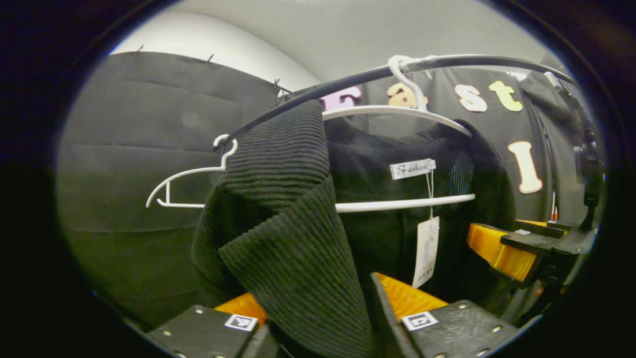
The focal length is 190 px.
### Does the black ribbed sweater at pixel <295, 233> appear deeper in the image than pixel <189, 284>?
no

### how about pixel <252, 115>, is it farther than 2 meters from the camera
no

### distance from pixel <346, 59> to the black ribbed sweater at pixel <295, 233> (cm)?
about 261.8 centimeters

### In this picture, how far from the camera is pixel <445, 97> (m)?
about 0.755 meters

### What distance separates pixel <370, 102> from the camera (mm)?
about 1035 millimeters

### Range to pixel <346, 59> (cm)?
about 193.3 centimeters

